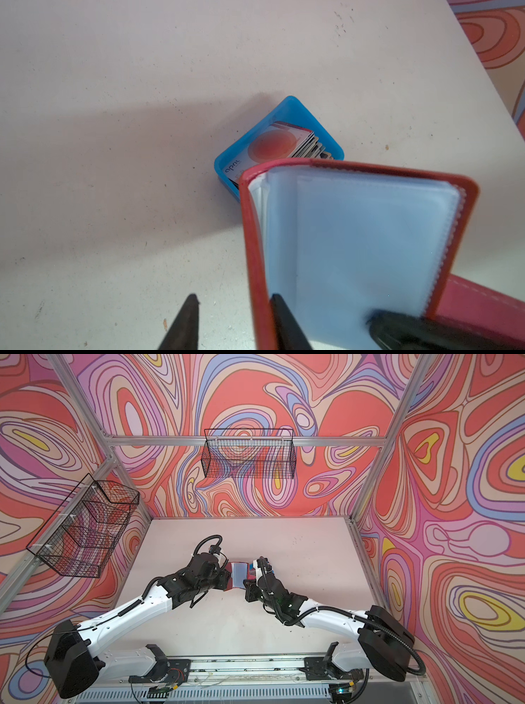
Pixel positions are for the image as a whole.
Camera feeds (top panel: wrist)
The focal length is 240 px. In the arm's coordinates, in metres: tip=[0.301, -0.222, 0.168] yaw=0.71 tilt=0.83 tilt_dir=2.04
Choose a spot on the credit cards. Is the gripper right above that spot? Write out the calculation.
Credit cards: pixel (277, 141)
Where the gripper would land: (232, 311)
Error right in the image ~ 0.084 m
Error up in the image ~ 0.135 m
Image right, in the arm's axes = (cos(yaw), sin(yaw)) = (cos(0.71), sin(0.71)) = (0.758, 0.652)
Image up, in the arm's axes = (-sin(yaw), cos(yaw)) = (-0.652, 0.758)
Move = error right * image right + error up * image up = 0.084 * (0.758, 0.652) + 0.135 * (-0.652, 0.758) = (-0.024, 0.157) m
Goal = tip + move = (0.301, -0.222) + (-0.024, 0.157) = (0.277, -0.065) m
Length of the move = sqrt((-0.024)**2 + 0.157**2) = 0.159 m
Lined up (within 0.02 m)? 0.159 >= 0.02, so no
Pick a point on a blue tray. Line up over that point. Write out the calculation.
Blue tray: pixel (296, 109)
Where the gripper would land: (232, 311)
Error right in the image ~ 0.109 m
Error up in the image ~ 0.176 m
Image right, in the arm's axes = (cos(yaw), sin(yaw)) = (cos(0.71), sin(0.71)) = (0.758, 0.652)
Image up, in the arm's axes = (-sin(yaw), cos(yaw)) = (-0.652, 0.758)
Move = error right * image right + error up * image up = 0.109 * (0.758, 0.652) + 0.176 * (-0.652, 0.758) = (-0.032, 0.204) m
Goal = tip + move = (0.301, -0.222) + (-0.032, 0.204) = (0.269, -0.018) m
Length of the move = sqrt((-0.032)**2 + 0.204**2) = 0.206 m
Lined up to begin with (within 0.02 m)? 0.206 >= 0.02, so no
